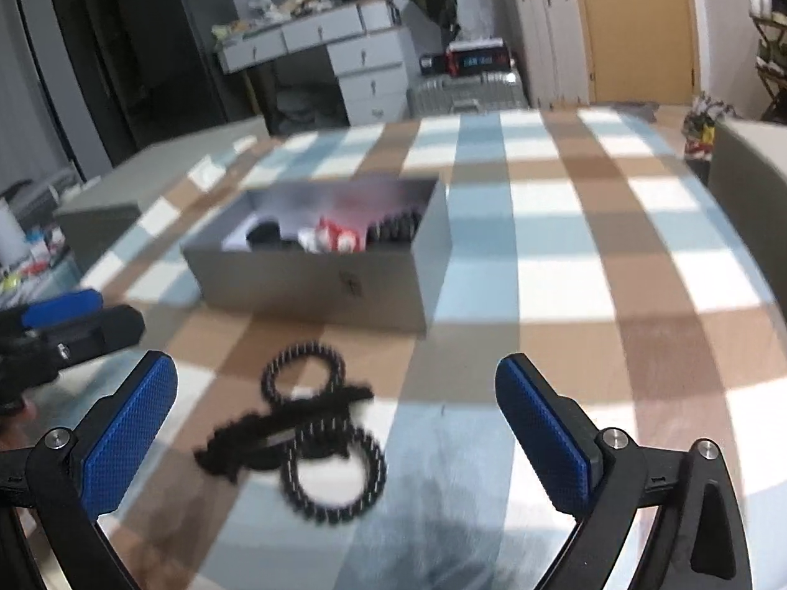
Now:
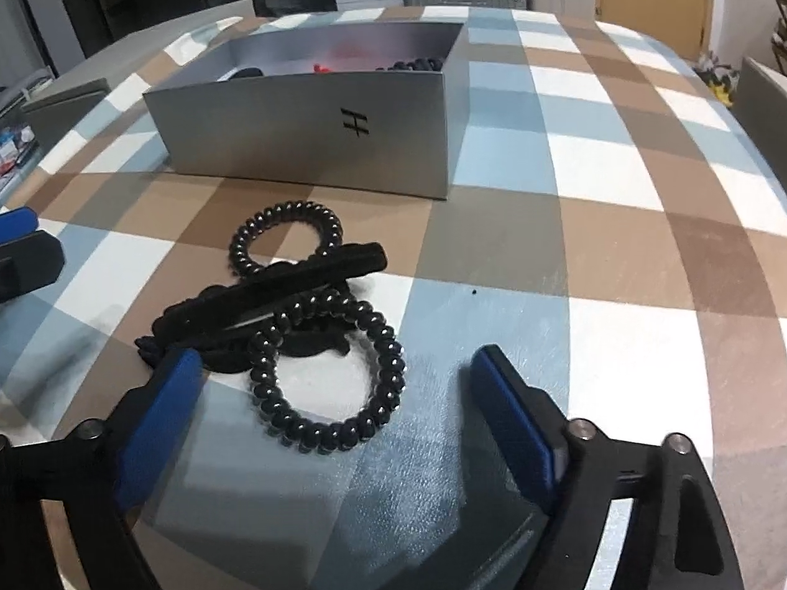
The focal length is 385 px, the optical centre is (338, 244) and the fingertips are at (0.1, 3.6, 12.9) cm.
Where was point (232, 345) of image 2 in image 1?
[266, 455]
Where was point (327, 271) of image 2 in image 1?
[333, 405]
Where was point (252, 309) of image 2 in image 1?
[280, 430]
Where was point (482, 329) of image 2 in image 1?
[448, 437]
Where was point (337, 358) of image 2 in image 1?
[341, 461]
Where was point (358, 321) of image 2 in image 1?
[354, 439]
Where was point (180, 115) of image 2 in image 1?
[212, 269]
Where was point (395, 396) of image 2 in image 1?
[379, 491]
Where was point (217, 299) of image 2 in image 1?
[254, 424]
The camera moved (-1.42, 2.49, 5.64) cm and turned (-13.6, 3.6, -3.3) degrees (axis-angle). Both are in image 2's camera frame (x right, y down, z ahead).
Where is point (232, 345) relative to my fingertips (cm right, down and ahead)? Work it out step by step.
In image 1: (266, 455)
Lens distortion: too large to triangulate
Estimated depth: about 13.3 cm
Right of the camera: about -3.8 cm
Down from the camera: about 3.7 cm
Offset = (right, down, depth) - fingertips = (-3.8, 3.7, 13.3) - (0.1, 3.6, 12.9) = (-3.9, 0.1, 0.4) cm
Would the fingertips close on that exact spot? maybe
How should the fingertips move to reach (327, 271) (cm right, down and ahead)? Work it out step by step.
In image 1: (333, 405)
Lens distortion: too large to triangulate
Estimated depth: about 13.6 cm
Right of the camera = (x - centre x) * depth / focal length = (327 - 338) * 13.6 / 385 = -0.4 cm
Down from the camera = (y - centre y) * depth / focal length = (271 - 244) * 13.6 / 385 = 1.0 cm
Offset = (right, down, depth) - fingertips = (-0.4, 1.0, 13.6) - (0.1, 3.6, 12.9) = (-0.5, -2.6, 0.7) cm
Would the fingertips close on that exact spot? no
